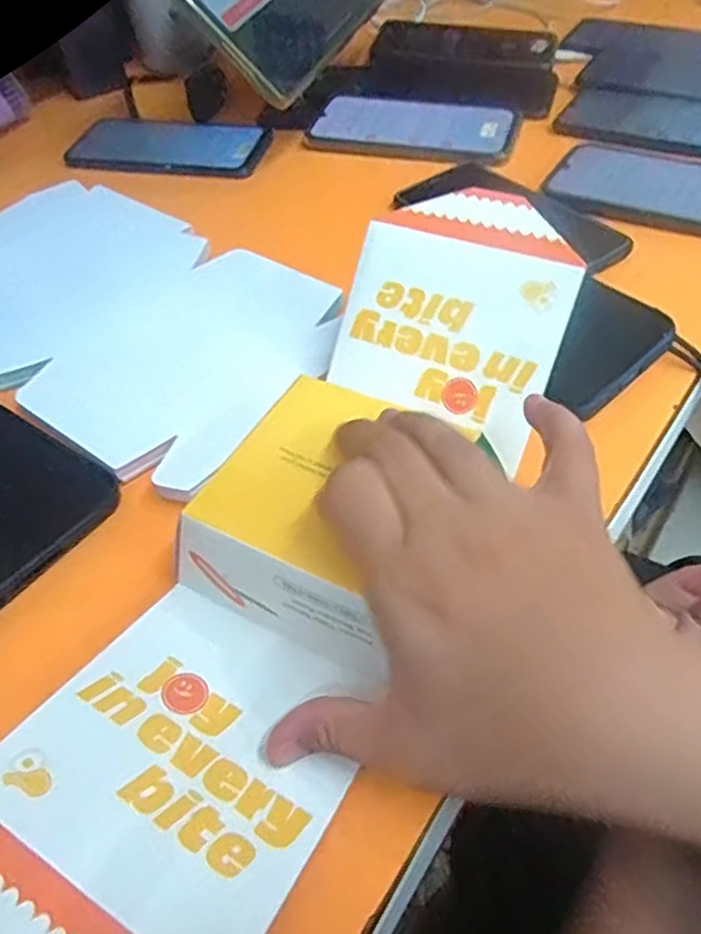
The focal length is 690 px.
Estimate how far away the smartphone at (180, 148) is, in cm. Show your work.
Opposite edges: (73, 143), (264, 155)
Actual size across the line of sight ≈ 16.4 cm
Size in pixels = sqrt((264 - 73)^2 + (155 - 143)^2) = 191 px
Depth = focal length * actual size / size in pixels = 690 * 16.4 / 191 = 59.2 cm
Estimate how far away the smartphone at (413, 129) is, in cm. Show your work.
Opposite edges: (310, 126), (514, 141)
Actual size across the line of sight ≈ 16.9 cm
Size in pixels = sqrt((514 - 310)^2 + (141 - 126)^2) = 205 px
Depth = focal length * actual size / size in pixels = 690 * 16.9 / 205 = 56.9 cm
